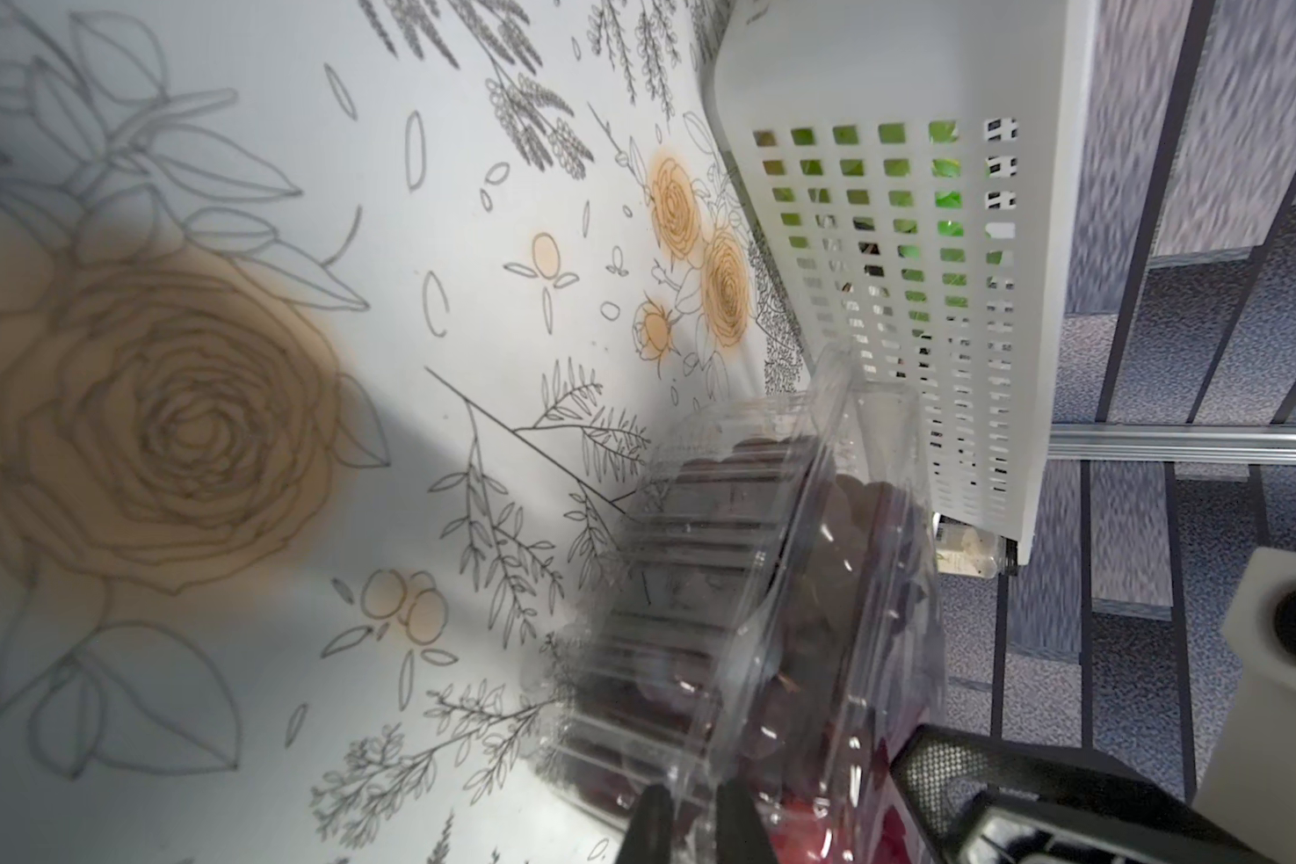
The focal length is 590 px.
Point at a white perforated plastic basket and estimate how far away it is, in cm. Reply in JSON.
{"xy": [901, 77], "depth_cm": 15.1}
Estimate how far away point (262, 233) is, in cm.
8.5
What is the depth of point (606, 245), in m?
0.154
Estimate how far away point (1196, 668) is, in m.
0.663
